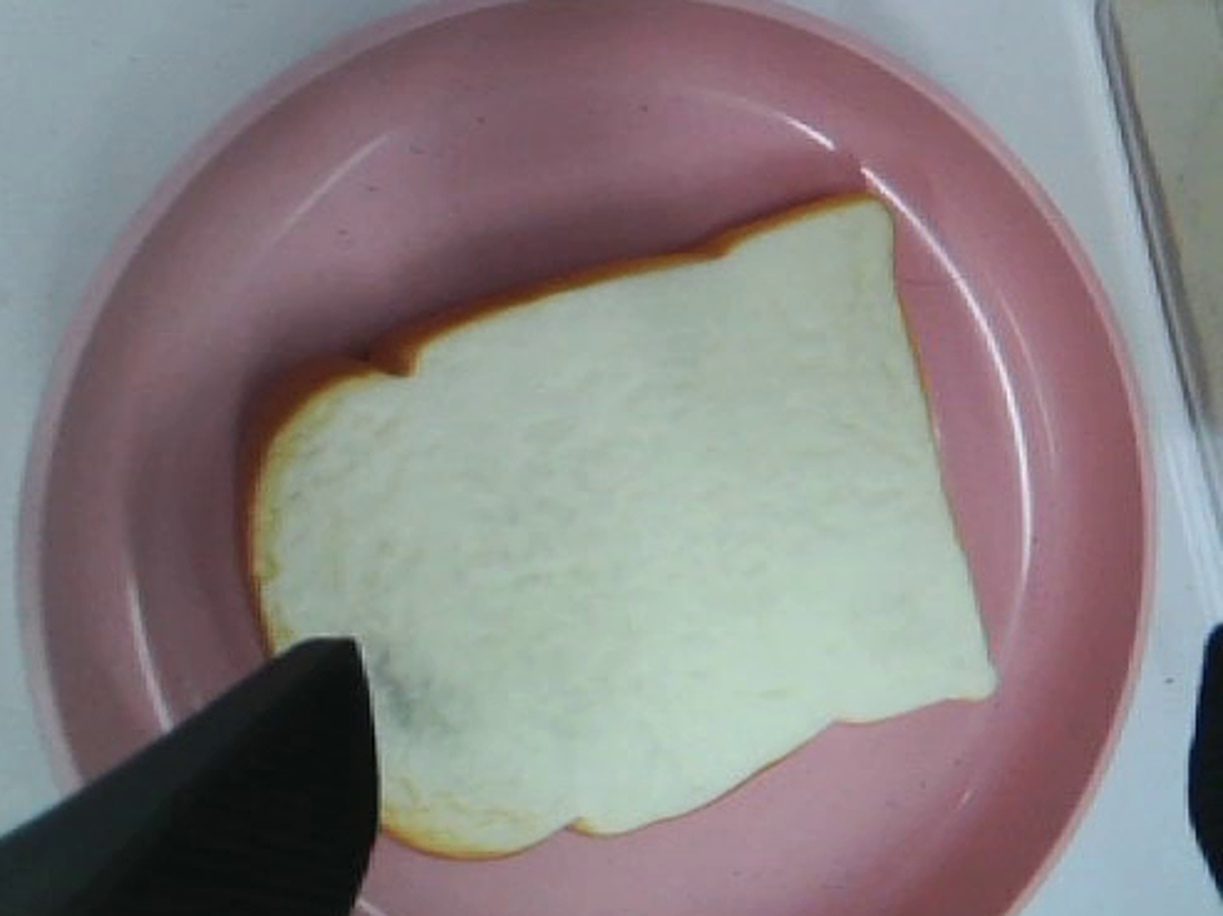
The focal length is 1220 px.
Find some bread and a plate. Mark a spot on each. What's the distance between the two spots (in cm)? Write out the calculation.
Bread: at (628, 539), depth ≈ 21.8 cm
Plate: at (514, 135), depth ≈ 22.5 cm
Offset in the image plane ≈ 7.7 cm
Depth offset = 22.5 − 21.8 = 0.7 cm
Total distance = √(offset in the image plane² + depth offset²) = √(7.7² + 0.7²) = 7.7 cm
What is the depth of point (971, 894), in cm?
25.5
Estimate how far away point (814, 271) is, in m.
0.233
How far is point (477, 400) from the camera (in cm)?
21.1
